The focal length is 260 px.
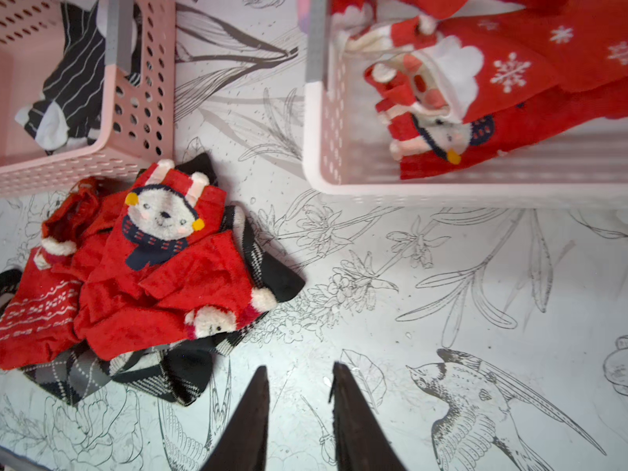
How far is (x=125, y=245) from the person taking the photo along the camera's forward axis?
0.214 m

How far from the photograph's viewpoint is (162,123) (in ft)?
0.847

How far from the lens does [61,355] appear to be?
0.754 feet

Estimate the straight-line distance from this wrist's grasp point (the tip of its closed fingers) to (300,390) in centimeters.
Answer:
15.2

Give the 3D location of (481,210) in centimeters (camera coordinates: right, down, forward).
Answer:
(12.8, -1.8, 21.1)

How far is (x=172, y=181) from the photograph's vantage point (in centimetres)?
22.8

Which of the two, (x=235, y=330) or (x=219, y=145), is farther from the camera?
(x=219, y=145)

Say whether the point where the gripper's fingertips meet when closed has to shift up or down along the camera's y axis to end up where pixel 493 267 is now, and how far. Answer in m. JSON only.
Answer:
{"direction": "up", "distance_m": 0.027}

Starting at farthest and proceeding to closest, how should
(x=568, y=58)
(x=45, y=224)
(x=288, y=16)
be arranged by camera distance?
(x=288, y=16)
(x=45, y=224)
(x=568, y=58)

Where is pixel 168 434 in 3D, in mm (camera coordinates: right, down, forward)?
(-141, 179, 251)

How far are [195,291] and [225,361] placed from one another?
0.255ft

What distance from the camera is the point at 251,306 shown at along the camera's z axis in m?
0.211

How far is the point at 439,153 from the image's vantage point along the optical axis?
0.197 meters

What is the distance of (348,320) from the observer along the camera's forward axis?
0.225 metres

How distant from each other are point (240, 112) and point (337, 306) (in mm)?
200

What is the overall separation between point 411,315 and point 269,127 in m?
0.203

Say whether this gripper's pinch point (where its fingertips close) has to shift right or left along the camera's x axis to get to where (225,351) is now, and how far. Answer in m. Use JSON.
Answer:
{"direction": "left", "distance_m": 0.070}

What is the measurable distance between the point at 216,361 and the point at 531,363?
252 mm

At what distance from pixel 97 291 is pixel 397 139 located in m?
0.275

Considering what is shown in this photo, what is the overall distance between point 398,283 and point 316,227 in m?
0.081

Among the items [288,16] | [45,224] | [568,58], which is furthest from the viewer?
[288,16]

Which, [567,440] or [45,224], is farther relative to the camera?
[45,224]

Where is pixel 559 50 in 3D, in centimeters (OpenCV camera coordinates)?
(16.2, -11.4, 18.1)

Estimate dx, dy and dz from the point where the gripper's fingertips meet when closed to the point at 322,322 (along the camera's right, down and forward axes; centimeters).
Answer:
(1.1, 2.1, 13.3)

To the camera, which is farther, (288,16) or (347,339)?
(288,16)

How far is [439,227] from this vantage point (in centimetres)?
21.6

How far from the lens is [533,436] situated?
0.193 m
